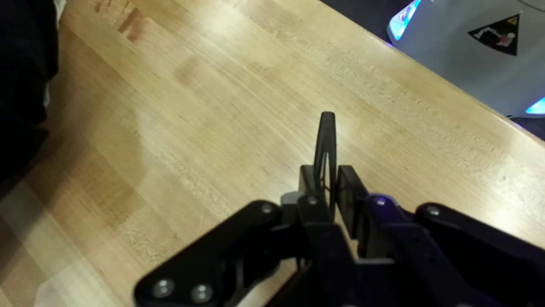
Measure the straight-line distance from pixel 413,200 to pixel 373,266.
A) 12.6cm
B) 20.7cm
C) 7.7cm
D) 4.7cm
A
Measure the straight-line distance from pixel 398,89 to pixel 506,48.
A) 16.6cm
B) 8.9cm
B
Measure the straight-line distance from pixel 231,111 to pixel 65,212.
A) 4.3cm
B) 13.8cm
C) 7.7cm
B
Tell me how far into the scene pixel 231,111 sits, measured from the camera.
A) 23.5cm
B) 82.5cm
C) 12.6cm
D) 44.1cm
A
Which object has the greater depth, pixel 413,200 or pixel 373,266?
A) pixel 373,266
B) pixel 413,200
B
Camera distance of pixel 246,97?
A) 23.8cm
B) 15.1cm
A
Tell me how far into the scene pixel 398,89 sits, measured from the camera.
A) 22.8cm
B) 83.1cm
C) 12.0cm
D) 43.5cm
A
